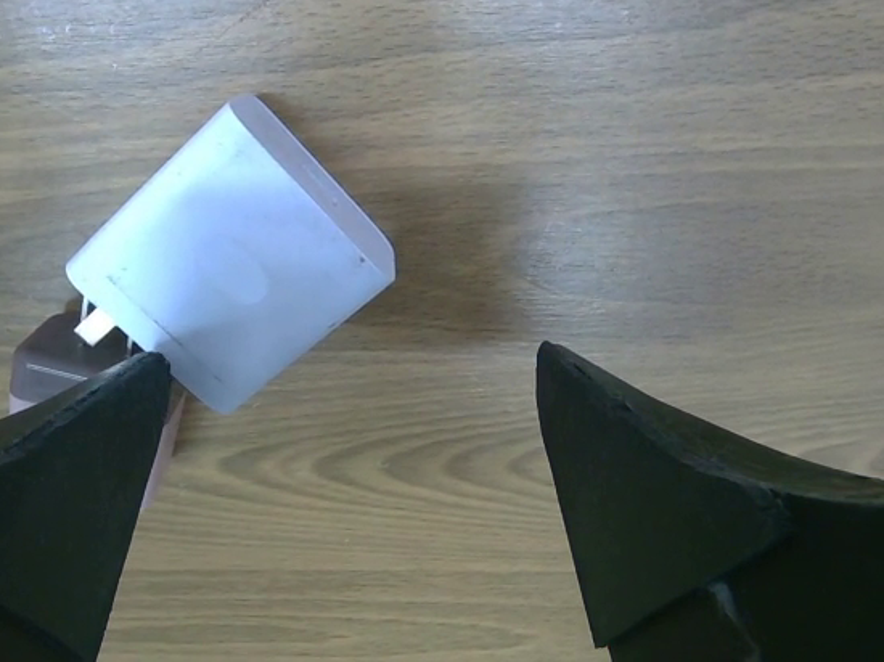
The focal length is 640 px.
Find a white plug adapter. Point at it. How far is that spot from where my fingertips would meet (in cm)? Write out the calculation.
Where the fingertips would meet: pixel (350, 363), depth: about 14.9 cm
White plug adapter: pixel (238, 256), depth: about 14.0 cm
Forward = object depth - fingertip depth = 14.0 - 14.9 = -0.9 cm
Right of the fingertips: about -2.4 cm
Down from the fingertips: about -2.5 cm
Straight-line distance = sqrt(forward^2 + right^2 + down^2) = sqrt((-0.9)^2 + (-2.4)^2 + (-2.5)^2) = 3.6 cm
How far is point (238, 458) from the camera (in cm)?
19.8
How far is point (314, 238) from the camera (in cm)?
13.8
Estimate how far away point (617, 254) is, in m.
0.173
